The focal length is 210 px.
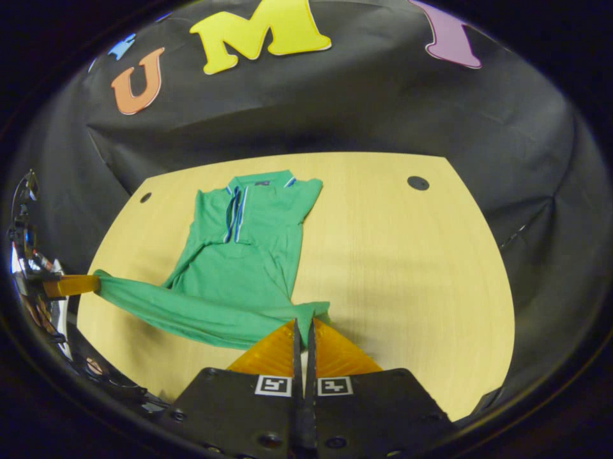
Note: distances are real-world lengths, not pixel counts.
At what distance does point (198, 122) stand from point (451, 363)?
87.6 cm

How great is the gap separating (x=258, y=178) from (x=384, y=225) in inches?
13.31

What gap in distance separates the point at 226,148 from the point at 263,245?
0.460 metres

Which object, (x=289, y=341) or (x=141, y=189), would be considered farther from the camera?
(x=141, y=189)

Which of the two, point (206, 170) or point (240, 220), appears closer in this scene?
point (240, 220)

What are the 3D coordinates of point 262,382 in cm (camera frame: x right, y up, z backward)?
(-1.8, -6.9, -5.8)

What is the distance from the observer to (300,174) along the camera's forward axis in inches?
19.75

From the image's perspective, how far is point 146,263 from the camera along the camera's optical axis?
36.3cm

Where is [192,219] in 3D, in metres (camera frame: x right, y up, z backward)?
(-0.273, 0.029, -0.438)

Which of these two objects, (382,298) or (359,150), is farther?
(359,150)

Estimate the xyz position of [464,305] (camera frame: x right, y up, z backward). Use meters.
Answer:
(0.246, -0.131, -0.226)

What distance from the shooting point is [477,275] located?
253 mm

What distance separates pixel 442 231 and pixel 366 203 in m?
0.165

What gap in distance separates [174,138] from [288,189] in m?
0.517

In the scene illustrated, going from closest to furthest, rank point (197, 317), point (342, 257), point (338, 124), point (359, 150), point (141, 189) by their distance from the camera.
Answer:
point (197, 317) → point (342, 257) → point (338, 124) → point (359, 150) → point (141, 189)

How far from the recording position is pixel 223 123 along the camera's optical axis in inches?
19.97

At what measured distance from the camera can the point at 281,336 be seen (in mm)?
113

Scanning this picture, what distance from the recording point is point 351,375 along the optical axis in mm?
63

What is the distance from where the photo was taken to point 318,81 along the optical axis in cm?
37.0

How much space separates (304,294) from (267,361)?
0.684 feet

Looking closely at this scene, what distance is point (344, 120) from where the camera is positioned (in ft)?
1.538

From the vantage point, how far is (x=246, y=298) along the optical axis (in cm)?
28.7

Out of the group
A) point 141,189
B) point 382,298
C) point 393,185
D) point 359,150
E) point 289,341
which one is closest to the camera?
point 289,341
